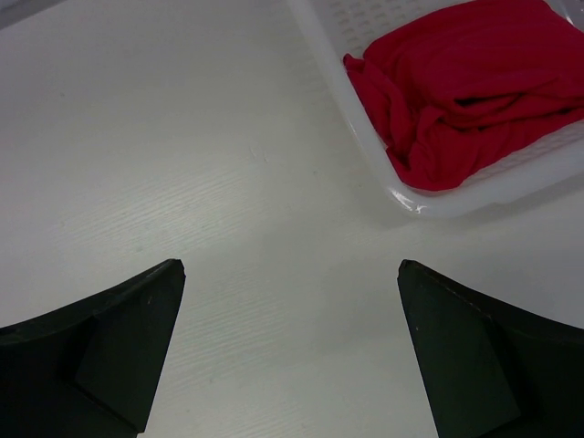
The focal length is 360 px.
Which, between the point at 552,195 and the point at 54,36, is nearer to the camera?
the point at 552,195

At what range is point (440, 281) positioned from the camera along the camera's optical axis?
11.1 centimetres

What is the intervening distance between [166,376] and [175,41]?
1.054 feet

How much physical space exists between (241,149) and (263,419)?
0.817ft

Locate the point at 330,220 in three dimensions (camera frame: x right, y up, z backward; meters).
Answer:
(0.038, -0.002, -0.325)

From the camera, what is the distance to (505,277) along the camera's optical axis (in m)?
0.308

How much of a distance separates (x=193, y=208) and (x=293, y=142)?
112 millimetres

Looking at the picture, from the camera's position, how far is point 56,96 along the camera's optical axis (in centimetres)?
35.8

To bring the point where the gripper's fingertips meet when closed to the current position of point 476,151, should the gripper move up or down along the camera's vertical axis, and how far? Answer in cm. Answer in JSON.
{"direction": "up", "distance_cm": 6.4}

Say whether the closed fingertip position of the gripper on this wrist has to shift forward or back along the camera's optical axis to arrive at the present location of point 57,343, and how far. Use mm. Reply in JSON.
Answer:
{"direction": "back", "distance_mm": 77}

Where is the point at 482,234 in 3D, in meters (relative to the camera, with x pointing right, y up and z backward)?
(0.169, -0.015, -0.312)

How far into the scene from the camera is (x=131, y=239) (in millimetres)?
344

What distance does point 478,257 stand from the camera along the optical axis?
311 millimetres

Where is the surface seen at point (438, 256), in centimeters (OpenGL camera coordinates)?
(13.1, -3.4, -31.5)

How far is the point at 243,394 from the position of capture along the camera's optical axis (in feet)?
1.075

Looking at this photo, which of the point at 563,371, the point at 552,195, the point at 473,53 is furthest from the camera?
the point at 552,195

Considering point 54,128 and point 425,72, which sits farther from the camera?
point 54,128

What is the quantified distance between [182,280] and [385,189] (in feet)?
0.427

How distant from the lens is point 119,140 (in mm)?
350

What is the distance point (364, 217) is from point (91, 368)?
267mm

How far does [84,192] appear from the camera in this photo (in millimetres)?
352

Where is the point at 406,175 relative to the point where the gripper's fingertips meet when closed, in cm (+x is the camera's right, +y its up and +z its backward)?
(7.1, 4.6, -6.9)

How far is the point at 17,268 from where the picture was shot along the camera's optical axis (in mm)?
356

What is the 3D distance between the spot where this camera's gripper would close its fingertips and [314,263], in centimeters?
17.9

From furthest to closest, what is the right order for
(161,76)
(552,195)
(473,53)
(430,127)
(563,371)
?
1. (161,76)
2. (552,195)
3. (473,53)
4. (430,127)
5. (563,371)

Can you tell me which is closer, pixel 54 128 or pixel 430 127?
pixel 430 127

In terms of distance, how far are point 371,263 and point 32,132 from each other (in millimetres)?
359
